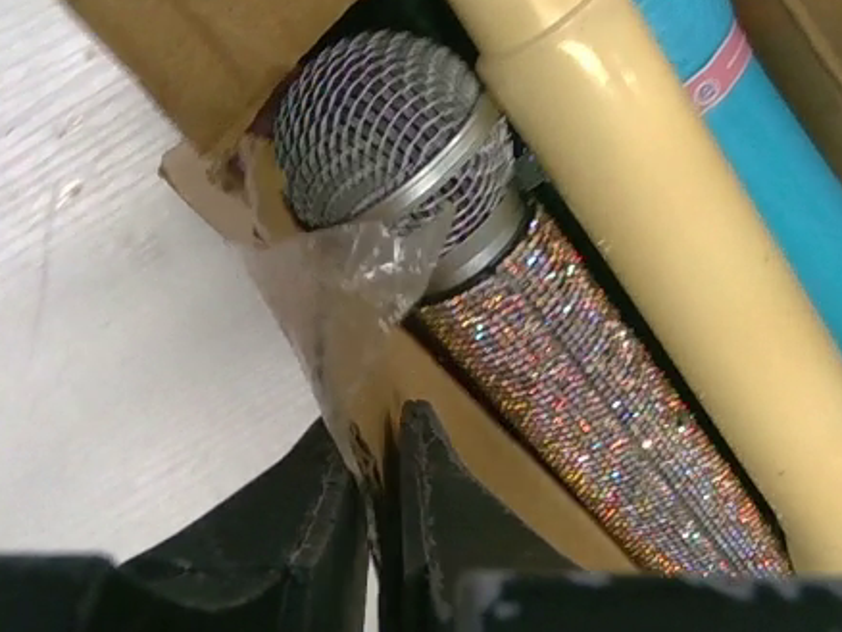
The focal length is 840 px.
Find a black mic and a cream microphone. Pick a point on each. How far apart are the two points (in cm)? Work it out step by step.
Black mic: pixel (389, 127), depth: about 15.8 cm
Cream microphone: pixel (575, 73), depth: about 15.9 cm
Gap in the image plane: about 3.7 cm
Depth gap = 15.9 - 15.8 = 0.1 cm
Distance = sqrt(gap in the image plane^2 + depth gap^2) = sqrt(3.7^2 + 0.1^2) = 3.7 cm
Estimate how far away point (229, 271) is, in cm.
30.0
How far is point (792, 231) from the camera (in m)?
0.20
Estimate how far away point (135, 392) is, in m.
0.30
